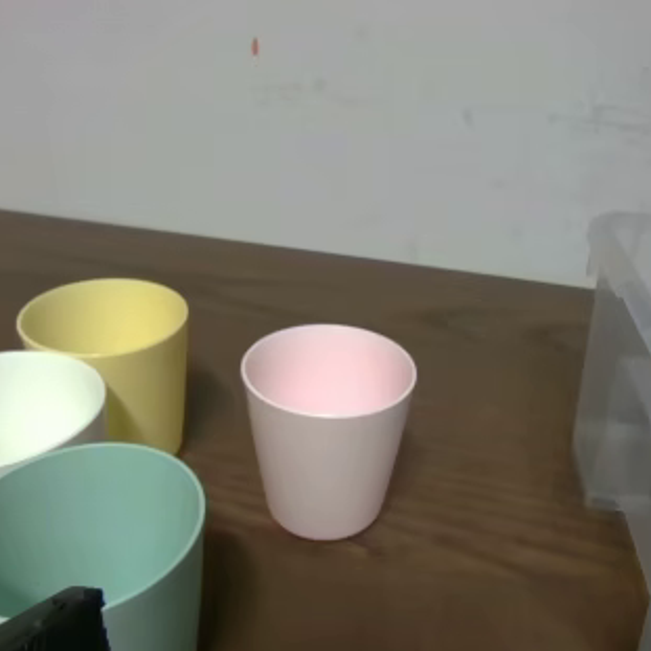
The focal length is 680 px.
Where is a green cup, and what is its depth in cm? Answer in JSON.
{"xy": [86, 520], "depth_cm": 25.4}
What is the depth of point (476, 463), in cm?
39.1
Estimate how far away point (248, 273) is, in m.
0.58
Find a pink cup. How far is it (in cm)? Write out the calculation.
Location: (327, 373)
Edges: (328, 325), (328, 539)
Apparent size = 539 - 325 = 214 px
Physical size: about 10.3 cm
Distance = focal length * physical size / apparent size = 680 * 10.3 / 214 = 32.7 cm
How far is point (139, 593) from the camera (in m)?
0.20
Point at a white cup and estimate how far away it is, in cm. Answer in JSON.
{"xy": [7, 407], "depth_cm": 29.1}
